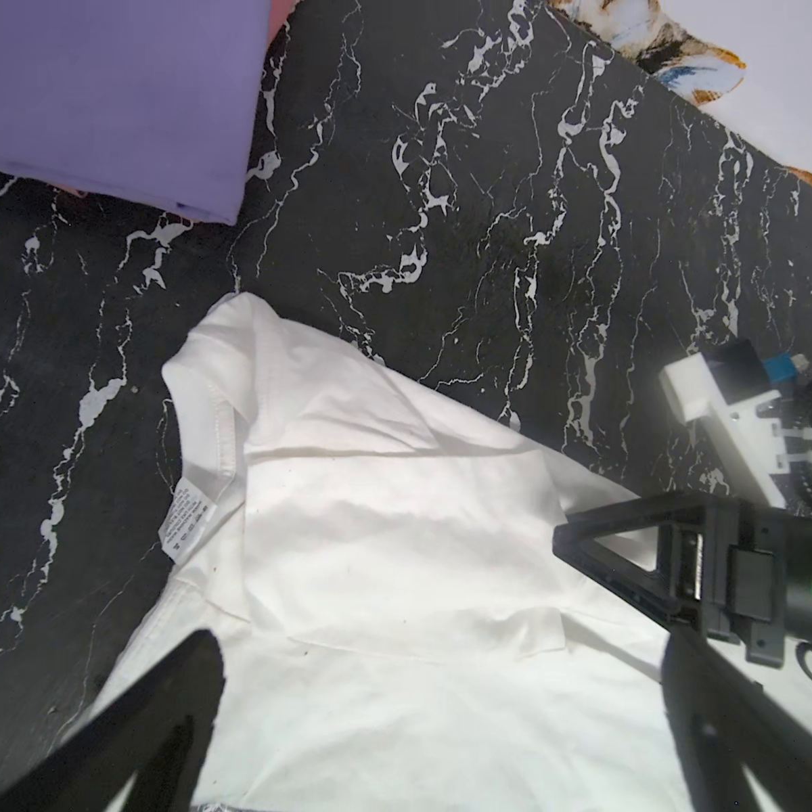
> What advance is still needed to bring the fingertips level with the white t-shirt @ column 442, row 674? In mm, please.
The forward distance from the fingertips along the approach axis to the white t-shirt is 109 mm.
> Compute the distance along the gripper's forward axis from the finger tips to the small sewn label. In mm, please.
Counting only the direction the gripper points, the small sewn label is ahead of the jaw tips by 116 mm.
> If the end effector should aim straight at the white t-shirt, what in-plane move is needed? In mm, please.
The alignment correction needed for the white t-shirt in the end effector's frame is 1 mm left and 172 mm down.
